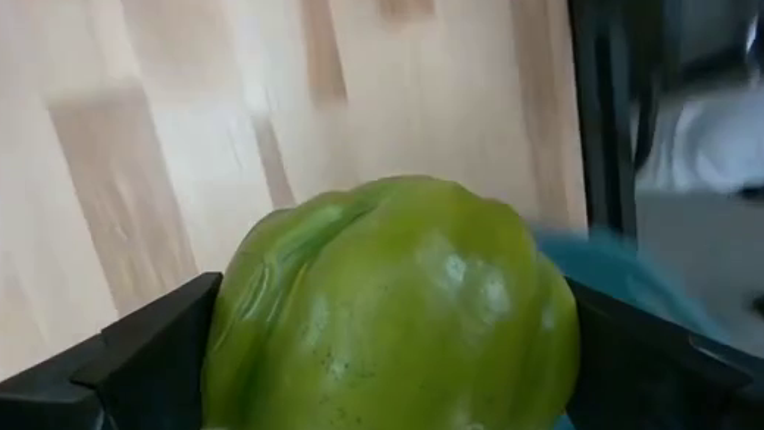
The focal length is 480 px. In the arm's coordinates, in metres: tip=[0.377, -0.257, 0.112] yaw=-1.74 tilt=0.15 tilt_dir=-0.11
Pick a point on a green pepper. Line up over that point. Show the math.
Green pepper: pixel (391, 366)
Where the gripper would land: (379, 297)
Offset right in the image ~ -0.001 m
Offset up in the image ~ 0.003 m
Image right, in the arm's axes = (cos(yaw), sin(yaw)) = (cos(-1.74), sin(-1.74)) = (-0.168, -0.986)
Image up, in the arm's axes = (-sin(yaw), cos(yaw)) = (0.986, -0.168)
Move = offset right * image right + offset up * image up = -0.001 * (-0.168, -0.986) + 0.003 * (0.986, -0.168) = (0.003, 0.000) m
Goal = tip + move = (0.377, -0.257) + (0.003, 0.000) = (0.380, -0.257) m
Distance to move = sqrt(0.003**2 + 0.000**2) = 0.003 m
Lined up already (within 0.02 m)? 0.003 < 0.02, so yes
